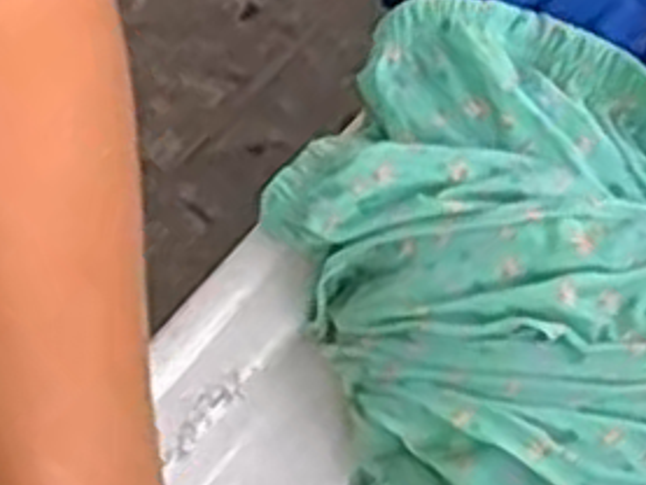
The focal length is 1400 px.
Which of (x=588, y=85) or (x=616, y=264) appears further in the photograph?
(x=588, y=85)

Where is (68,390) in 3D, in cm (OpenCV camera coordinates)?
(-6.6, 3.9, 36.4)

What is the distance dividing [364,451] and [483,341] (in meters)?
0.076

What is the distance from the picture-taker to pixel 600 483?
0.427 m

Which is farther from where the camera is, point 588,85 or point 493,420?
point 588,85

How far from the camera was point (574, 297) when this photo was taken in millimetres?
422

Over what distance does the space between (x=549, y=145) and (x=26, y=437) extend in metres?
0.203

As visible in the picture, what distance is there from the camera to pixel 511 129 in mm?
471

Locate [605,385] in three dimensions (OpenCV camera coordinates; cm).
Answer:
(8.6, 4.4, 42.9)

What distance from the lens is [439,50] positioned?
49.1cm

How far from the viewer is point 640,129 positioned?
1.575ft

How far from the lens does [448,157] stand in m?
0.463

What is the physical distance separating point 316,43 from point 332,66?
0.116 ft

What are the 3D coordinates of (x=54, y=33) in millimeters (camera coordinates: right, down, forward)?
(-67, -52, 351)

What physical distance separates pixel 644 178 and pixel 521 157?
1.80 inches

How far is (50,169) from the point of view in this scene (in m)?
0.360

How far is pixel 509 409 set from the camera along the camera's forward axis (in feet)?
1.421

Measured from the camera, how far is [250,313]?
0.493m

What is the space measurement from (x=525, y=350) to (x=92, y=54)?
0.537ft

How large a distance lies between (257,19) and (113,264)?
1.234m
